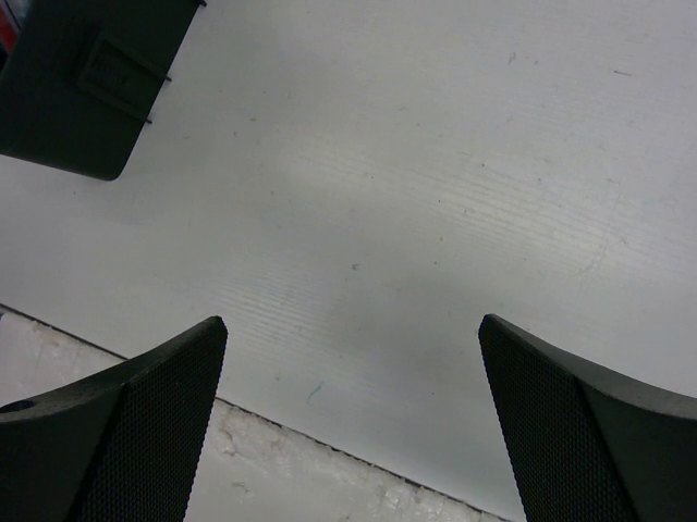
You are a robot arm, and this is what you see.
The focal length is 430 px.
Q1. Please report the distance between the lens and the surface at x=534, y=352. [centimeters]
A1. 11

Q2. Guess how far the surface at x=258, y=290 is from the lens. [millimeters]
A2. 286

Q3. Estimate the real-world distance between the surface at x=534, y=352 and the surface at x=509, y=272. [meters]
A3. 0.16

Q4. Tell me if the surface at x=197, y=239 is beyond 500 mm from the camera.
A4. no

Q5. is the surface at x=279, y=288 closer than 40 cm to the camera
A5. yes

